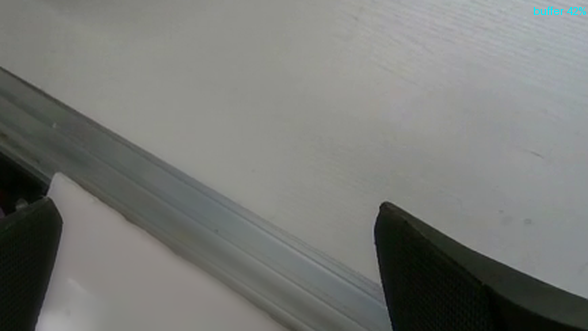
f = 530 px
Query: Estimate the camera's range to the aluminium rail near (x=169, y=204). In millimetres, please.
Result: 537 mm
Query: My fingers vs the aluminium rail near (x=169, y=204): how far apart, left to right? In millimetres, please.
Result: 65 mm left
